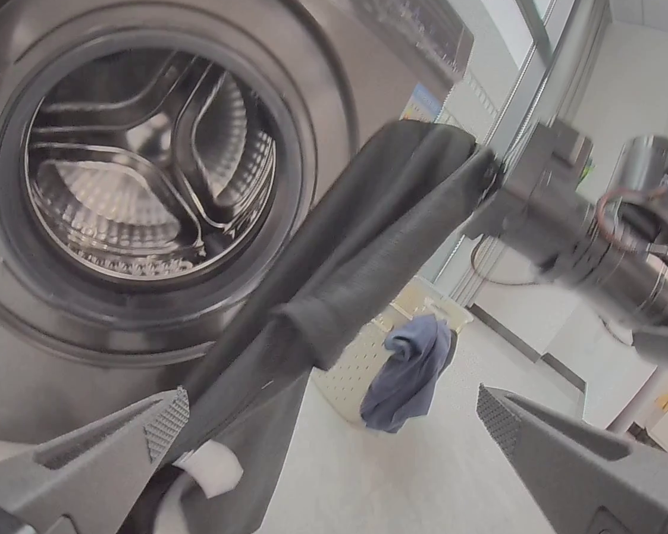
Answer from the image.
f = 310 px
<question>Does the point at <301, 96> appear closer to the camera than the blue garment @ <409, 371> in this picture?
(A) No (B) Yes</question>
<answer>B</answer>
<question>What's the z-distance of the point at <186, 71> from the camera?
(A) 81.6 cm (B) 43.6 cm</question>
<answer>B</answer>
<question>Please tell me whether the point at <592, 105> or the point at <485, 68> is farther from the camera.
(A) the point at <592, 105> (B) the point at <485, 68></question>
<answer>A</answer>
